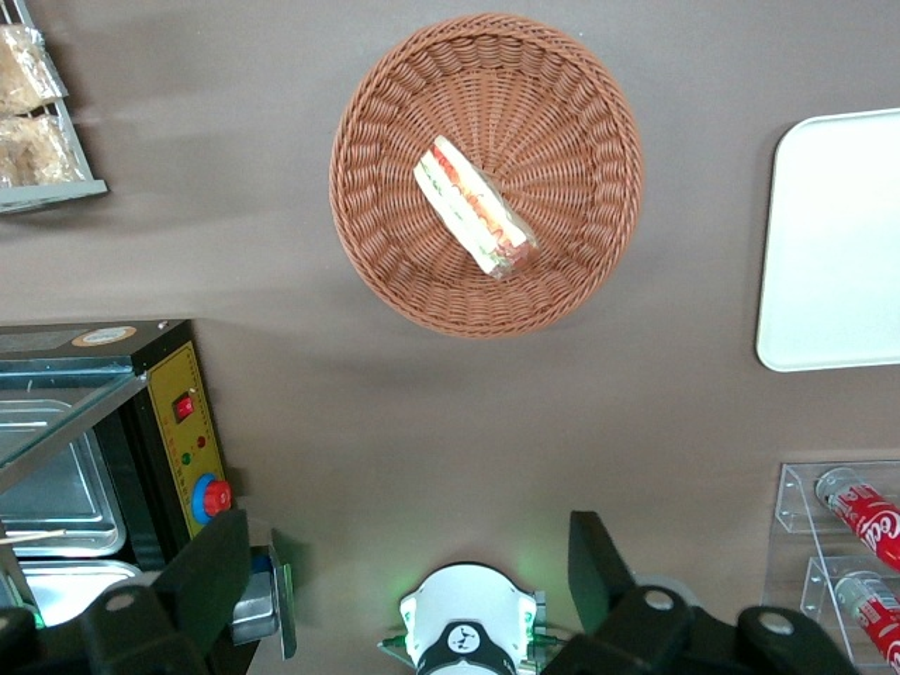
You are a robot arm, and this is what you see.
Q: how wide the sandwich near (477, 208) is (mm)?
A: Looks like 54 mm.
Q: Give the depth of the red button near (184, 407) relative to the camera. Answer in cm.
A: Roughly 60.7 cm from the viewpoint.
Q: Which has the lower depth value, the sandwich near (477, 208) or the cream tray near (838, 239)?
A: I'd say the sandwich.
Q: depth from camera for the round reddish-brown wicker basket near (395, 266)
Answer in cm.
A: Looks like 57.3 cm.
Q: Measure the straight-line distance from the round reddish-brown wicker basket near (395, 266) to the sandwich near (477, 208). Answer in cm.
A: About 13.3 cm, straight-line.
